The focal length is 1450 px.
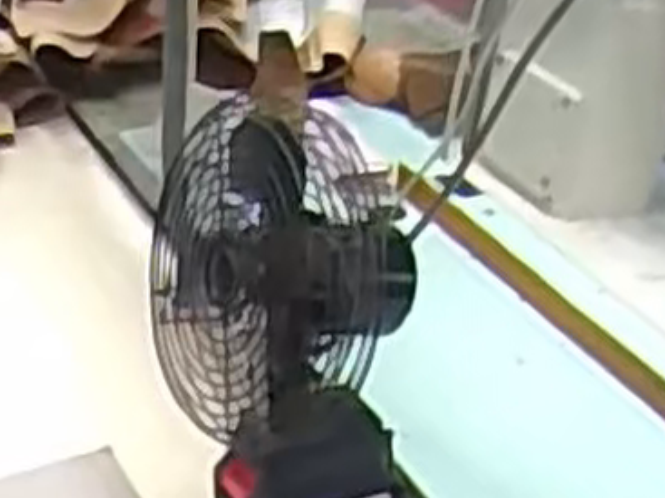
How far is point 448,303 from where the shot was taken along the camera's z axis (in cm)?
110.8

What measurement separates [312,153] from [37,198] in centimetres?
57.1

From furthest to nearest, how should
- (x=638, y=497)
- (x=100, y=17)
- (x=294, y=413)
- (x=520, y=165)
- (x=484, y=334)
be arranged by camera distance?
(x=100, y=17)
(x=520, y=165)
(x=484, y=334)
(x=638, y=497)
(x=294, y=413)

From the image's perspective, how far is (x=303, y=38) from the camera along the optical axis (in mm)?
1542

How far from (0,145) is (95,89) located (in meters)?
0.132

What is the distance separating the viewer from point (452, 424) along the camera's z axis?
102.7 centimetres

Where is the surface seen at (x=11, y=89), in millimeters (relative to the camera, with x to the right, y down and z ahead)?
(-338, -168, 1512)

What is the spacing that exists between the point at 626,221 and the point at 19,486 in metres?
0.583

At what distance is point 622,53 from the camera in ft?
3.996

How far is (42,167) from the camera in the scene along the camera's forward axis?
140.5cm

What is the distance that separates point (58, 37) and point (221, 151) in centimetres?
74.9

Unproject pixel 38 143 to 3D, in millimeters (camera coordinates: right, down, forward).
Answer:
(-295, -106, 1446)

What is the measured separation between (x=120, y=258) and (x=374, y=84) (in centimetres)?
34.3

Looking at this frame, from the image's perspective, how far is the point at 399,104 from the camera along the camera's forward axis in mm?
1469

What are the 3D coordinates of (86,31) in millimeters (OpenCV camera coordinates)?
(-264, -234, 1547)

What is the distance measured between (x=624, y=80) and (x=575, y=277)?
17.9cm

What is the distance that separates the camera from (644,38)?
3.999ft

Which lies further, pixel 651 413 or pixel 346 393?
pixel 651 413

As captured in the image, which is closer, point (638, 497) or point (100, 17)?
point (638, 497)

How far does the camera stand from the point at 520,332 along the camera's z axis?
1.109 m

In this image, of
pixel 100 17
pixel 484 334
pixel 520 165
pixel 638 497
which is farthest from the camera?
pixel 100 17

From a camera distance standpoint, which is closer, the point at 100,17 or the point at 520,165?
the point at 520,165

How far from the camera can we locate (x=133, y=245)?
1.316m
